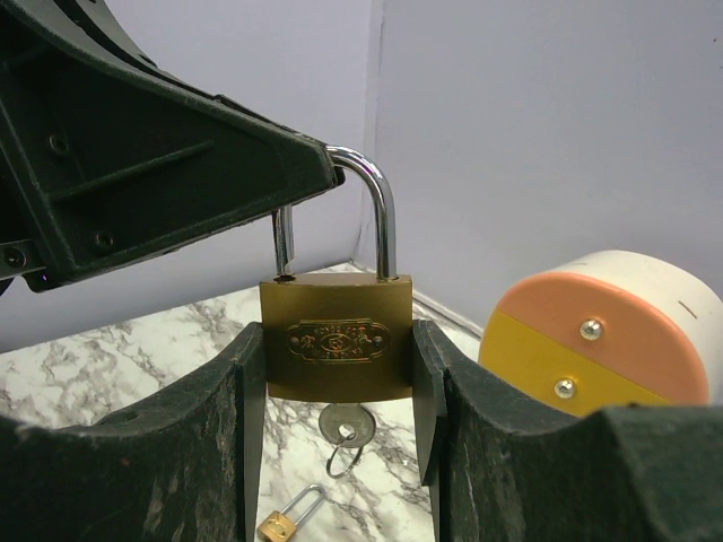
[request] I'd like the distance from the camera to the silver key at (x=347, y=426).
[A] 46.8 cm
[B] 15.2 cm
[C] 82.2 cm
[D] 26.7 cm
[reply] B
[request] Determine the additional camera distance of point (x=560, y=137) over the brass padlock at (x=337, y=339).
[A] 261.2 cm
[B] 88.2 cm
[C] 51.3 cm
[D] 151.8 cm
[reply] C
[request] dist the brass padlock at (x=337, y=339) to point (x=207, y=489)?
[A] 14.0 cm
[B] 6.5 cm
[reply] B
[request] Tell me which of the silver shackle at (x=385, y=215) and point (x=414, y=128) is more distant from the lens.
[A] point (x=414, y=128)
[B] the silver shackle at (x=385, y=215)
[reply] A
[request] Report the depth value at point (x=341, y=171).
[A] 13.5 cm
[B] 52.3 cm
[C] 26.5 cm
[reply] A
